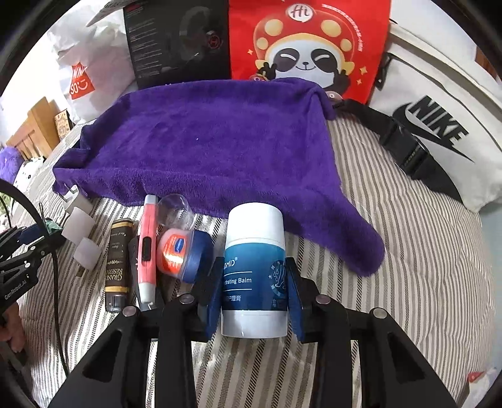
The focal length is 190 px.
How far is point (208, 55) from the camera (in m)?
0.23
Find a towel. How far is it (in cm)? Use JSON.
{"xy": [225, 145], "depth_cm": 19.3}
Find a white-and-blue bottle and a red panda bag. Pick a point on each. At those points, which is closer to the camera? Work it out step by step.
White-and-blue bottle: pixel (255, 295), depth ≈ 8.6 cm
Red panda bag: pixel (321, 56), depth ≈ 19.4 cm
Depths: 8.6 < 19.4
Closer: white-and-blue bottle
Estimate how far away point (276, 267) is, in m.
0.10
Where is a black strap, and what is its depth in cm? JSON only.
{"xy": [412, 156], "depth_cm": 17.1}
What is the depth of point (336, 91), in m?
0.24
